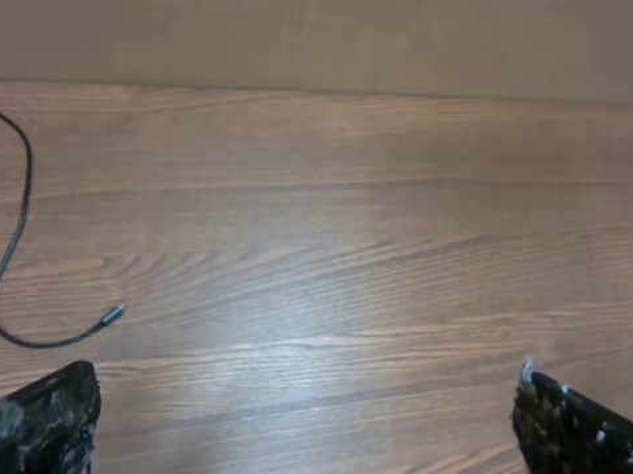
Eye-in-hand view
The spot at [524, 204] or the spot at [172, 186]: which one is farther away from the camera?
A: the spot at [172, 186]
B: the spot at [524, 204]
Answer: B
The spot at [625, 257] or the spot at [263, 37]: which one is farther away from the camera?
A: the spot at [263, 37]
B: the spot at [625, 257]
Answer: B
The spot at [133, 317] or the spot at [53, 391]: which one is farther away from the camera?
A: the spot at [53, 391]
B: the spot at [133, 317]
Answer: B
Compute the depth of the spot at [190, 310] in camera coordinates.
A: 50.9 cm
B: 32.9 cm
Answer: A
